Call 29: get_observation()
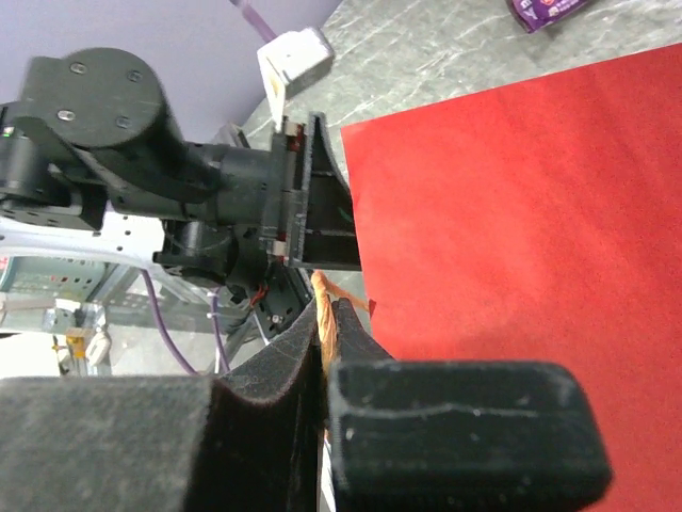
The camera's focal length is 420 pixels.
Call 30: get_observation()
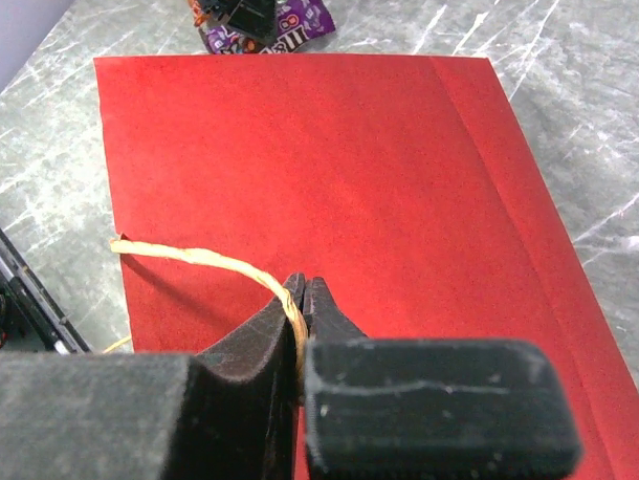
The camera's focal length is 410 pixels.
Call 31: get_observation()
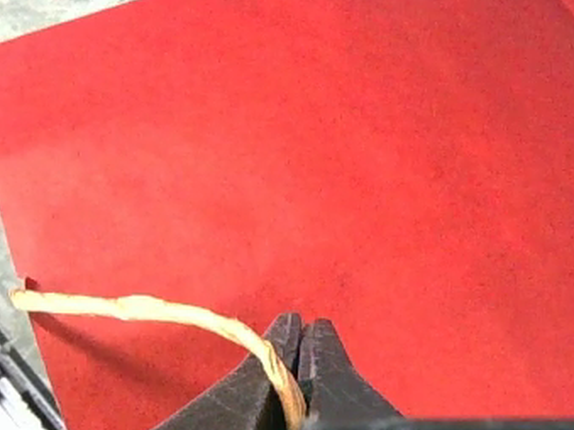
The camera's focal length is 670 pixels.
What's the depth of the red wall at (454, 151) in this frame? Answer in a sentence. In this image, the depth of the red wall at (454, 151) is roughly 21.8 centimeters.
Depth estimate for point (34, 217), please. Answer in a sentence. Point (34, 217) is at a depth of 19.7 centimeters.
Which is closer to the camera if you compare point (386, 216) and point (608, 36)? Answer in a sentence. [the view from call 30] When point (386, 216) and point (608, 36) are compared by distance to the camera, the closer is point (386, 216).
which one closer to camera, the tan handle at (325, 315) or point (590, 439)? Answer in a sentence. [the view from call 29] Between the tan handle at (325, 315) and point (590, 439), the one more in the foreground is point (590, 439).
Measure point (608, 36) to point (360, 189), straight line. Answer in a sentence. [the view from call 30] Taking depth into account, point (608, 36) and point (360, 189) are 32.9 centimeters apart.
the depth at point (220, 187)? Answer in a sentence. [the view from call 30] The depth of point (220, 187) is 19.1 centimeters.
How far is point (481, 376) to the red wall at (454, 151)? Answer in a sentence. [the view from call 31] The red wall at (454, 151) lies at a distance from point (481, 376) of about 7.4 centimeters.
